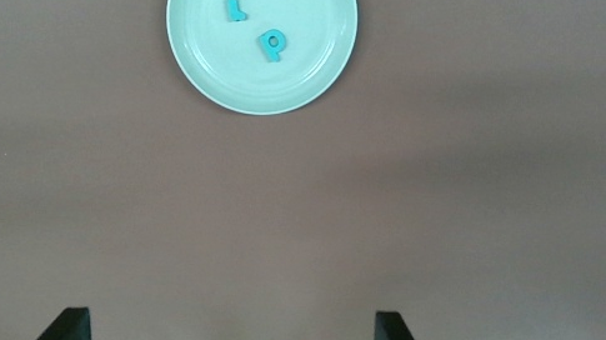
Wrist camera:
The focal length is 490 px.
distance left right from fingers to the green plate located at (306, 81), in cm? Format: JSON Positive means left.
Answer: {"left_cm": -5.6}
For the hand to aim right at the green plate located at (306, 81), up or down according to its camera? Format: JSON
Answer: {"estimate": "up"}
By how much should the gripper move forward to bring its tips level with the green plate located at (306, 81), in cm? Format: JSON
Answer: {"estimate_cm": 38.6}
